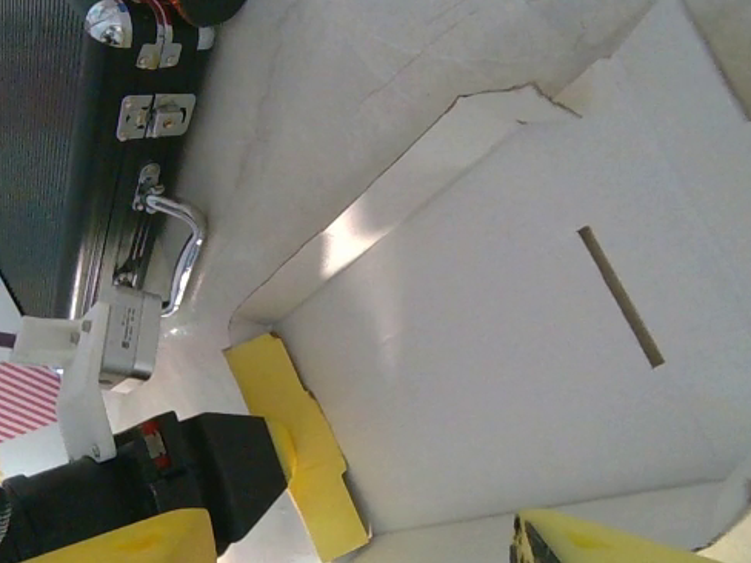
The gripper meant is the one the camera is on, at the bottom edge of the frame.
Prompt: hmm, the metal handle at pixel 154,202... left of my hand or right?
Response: left

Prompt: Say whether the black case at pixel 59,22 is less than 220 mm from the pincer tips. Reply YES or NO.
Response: NO

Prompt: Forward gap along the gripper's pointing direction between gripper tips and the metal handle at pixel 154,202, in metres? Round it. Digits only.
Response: 0.27

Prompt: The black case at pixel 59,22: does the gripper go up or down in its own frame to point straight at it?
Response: up

